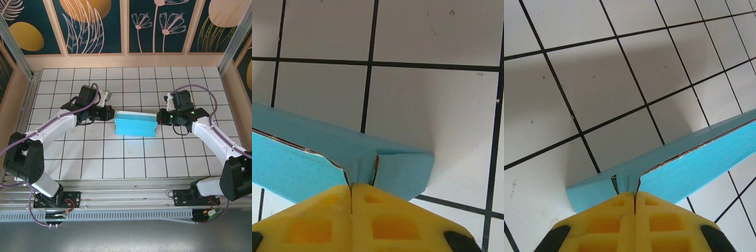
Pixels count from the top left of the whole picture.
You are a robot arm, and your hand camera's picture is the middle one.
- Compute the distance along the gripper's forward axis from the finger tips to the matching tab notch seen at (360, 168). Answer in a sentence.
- The along-axis distance from the fingertips to the matching tab notch seen at (360, 168) works out to 9mm.
